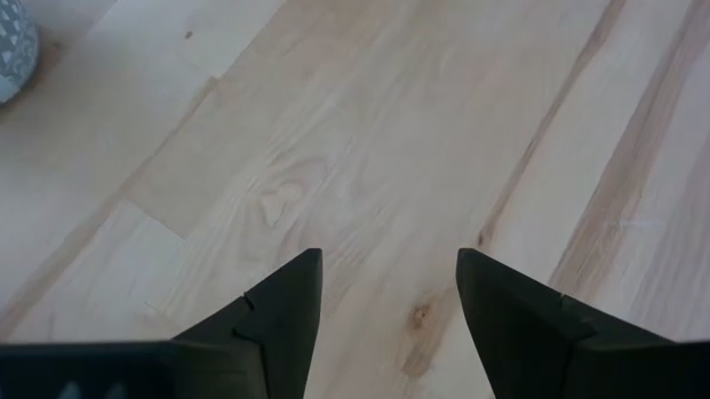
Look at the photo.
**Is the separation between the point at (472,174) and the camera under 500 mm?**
Yes

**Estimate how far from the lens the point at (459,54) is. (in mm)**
238 mm

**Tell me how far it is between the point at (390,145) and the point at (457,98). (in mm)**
53 mm

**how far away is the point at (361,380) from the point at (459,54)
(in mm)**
203 mm

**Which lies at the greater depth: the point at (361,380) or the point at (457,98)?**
The point at (457,98)

